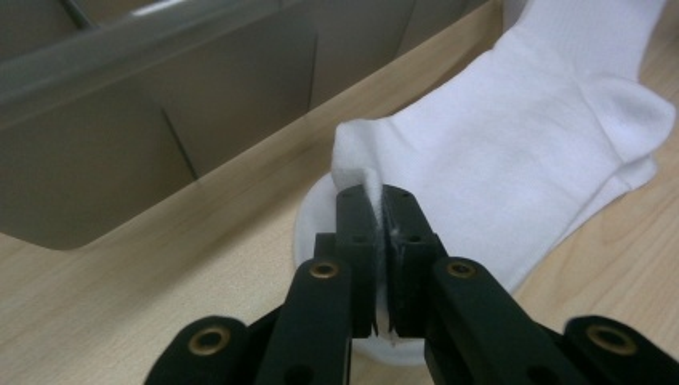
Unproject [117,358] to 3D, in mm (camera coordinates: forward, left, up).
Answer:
(113, 73, -54)

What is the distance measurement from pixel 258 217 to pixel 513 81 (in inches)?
5.46

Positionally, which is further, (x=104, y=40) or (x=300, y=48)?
(x=300, y=48)

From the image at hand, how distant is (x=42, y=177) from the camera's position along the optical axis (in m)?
0.090

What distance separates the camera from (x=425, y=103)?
16.1 centimetres

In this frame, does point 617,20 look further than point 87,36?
Yes

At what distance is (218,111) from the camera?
0.386 ft

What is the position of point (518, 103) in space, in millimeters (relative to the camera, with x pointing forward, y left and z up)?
(166, -86, 43)

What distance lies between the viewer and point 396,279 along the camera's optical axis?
0.079 m

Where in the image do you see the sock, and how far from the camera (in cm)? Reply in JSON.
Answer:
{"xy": [513, 151], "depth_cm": 15.1}

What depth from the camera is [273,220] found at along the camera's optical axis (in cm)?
14.1

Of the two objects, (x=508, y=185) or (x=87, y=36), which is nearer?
(x=87, y=36)

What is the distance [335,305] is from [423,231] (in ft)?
0.102

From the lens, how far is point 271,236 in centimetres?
13.8

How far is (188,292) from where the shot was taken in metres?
0.125

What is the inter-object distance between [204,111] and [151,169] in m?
0.027

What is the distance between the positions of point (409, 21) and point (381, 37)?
1.8 cm

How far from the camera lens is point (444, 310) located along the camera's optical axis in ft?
0.215
